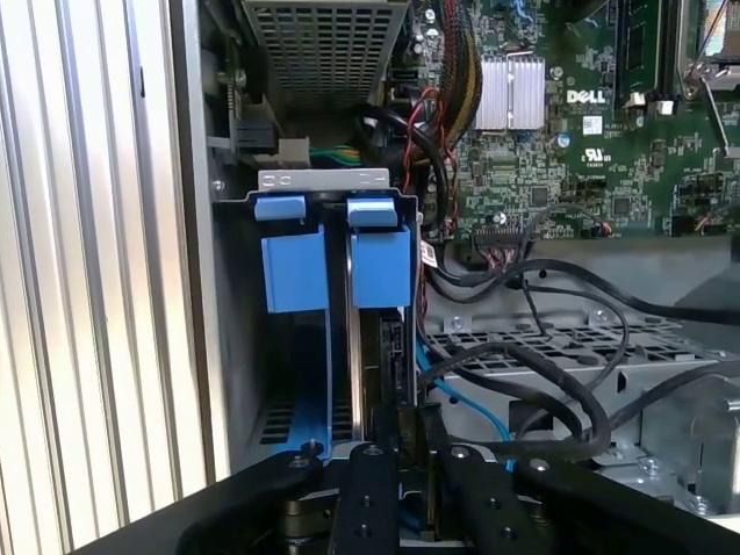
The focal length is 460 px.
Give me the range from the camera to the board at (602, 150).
30.1 centimeters
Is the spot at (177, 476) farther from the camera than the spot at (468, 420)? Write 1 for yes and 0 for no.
1
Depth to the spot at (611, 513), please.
8.2 centimeters
